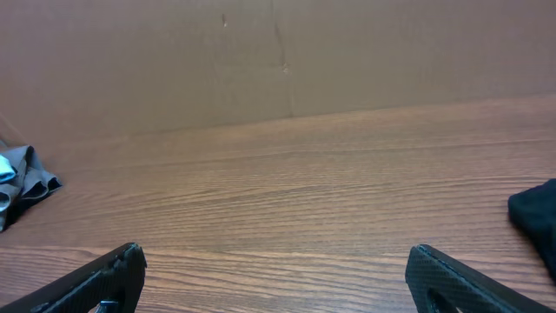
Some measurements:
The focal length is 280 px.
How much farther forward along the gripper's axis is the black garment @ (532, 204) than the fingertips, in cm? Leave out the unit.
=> 16.1
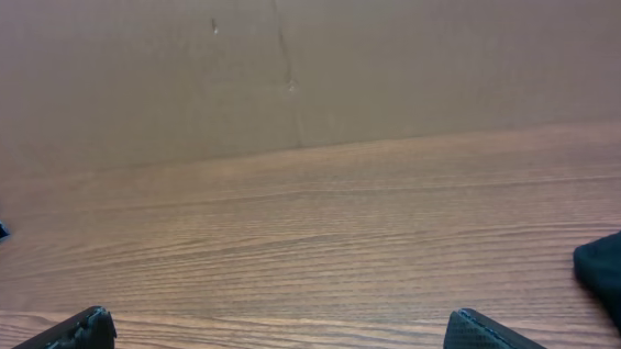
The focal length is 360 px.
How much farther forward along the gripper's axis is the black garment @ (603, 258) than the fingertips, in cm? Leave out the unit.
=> 16.2
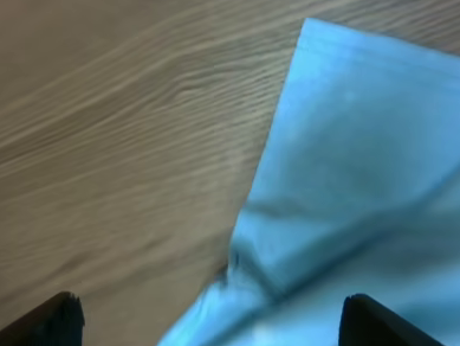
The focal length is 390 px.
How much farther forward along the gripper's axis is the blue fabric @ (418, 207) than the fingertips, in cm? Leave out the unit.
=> 10.3
